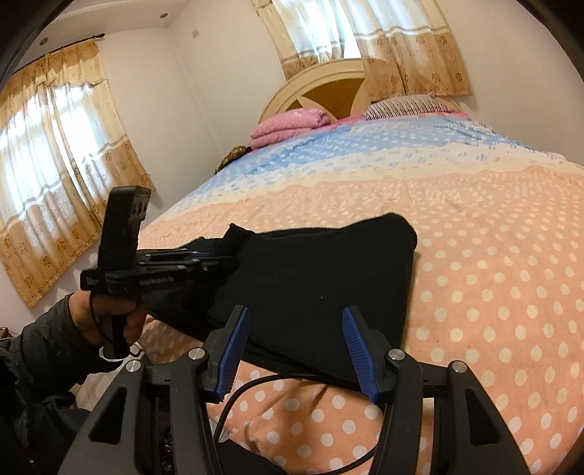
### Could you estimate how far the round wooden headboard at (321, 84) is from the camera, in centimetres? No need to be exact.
It's 147 cm away.

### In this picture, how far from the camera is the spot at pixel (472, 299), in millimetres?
Maybe 117 mm.

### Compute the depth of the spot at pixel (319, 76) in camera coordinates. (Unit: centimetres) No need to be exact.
Estimated at 142 cm.

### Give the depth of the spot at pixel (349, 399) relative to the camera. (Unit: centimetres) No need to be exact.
Roughly 12 cm from the viewpoint.

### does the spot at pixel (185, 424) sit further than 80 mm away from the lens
No.

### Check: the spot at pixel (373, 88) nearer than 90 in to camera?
Yes.

